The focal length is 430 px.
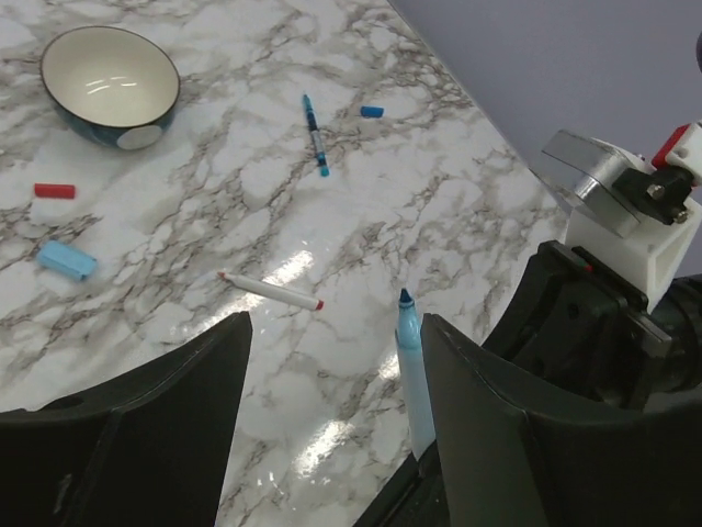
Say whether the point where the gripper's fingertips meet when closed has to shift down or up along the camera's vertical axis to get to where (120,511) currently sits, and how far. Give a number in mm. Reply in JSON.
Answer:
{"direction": "down", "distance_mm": 21}

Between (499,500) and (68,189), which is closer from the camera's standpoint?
(499,500)

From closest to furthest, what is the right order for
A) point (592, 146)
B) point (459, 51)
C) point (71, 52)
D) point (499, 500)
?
1. point (499, 500)
2. point (592, 146)
3. point (71, 52)
4. point (459, 51)

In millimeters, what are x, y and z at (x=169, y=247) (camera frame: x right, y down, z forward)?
(-181, -21, 420)

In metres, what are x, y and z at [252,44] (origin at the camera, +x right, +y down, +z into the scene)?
(-0.130, -0.288, 0.549)

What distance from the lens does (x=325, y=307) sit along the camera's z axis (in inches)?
18.30

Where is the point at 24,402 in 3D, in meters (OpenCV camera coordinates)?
(-0.260, 0.105, 0.335)

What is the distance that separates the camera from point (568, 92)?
0.636 metres

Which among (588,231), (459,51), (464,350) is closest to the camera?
(464,350)

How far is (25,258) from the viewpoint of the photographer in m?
0.368

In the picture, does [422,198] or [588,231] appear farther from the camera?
[422,198]

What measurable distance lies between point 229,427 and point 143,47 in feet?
1.411

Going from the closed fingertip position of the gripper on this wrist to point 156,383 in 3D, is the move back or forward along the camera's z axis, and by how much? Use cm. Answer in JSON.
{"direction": "back", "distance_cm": 6.4}

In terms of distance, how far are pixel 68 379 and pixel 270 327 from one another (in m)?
0.175

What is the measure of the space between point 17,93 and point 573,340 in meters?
0.519

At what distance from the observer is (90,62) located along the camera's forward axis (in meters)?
0.406

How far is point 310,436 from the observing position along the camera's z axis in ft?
1.357

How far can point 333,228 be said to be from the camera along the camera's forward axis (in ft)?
1.652

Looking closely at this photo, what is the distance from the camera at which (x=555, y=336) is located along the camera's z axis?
19.6cm

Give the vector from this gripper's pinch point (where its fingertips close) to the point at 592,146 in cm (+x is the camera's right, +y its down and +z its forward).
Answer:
(10.4, -6.9, 2.5)

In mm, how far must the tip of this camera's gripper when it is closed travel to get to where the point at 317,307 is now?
311

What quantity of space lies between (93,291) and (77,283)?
0.015 metres

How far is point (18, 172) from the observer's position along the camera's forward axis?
38.8cm

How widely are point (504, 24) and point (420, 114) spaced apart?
0.194 metres

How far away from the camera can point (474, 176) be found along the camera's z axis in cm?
63.1

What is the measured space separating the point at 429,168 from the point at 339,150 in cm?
13.5

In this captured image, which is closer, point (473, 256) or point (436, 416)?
point (436, 416)
